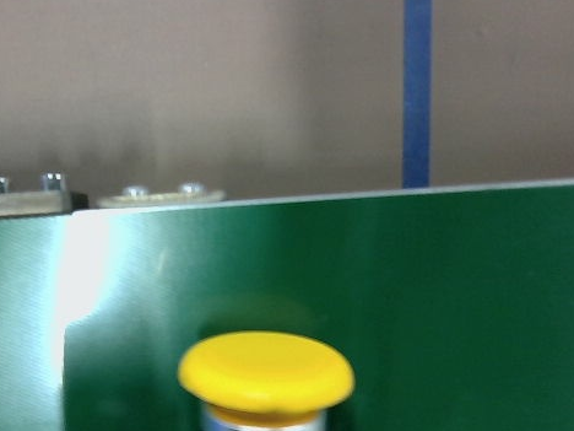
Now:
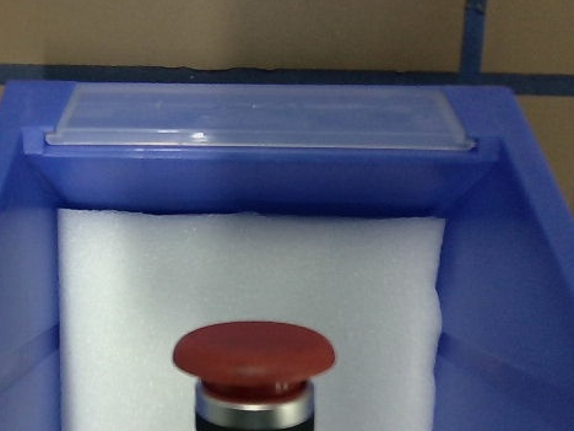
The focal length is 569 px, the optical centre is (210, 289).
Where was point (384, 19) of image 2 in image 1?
out of view
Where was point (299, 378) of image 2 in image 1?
moved
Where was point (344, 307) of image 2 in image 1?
out of view
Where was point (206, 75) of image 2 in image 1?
out of view
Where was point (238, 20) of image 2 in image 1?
out of view
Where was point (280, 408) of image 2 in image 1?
moved
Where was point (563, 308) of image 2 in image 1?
out of view
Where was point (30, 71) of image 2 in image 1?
out of view
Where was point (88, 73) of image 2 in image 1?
out of view
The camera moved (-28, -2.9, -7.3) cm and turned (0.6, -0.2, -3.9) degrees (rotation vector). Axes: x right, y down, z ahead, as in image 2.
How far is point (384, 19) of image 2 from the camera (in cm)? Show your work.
Match in image 1: out of view, so can't triangulate
Depth ≈ 26.7 cm
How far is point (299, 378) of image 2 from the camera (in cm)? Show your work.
Match in image 1: it moved, so can't triangulate
Depth ≈ 14.2 cm
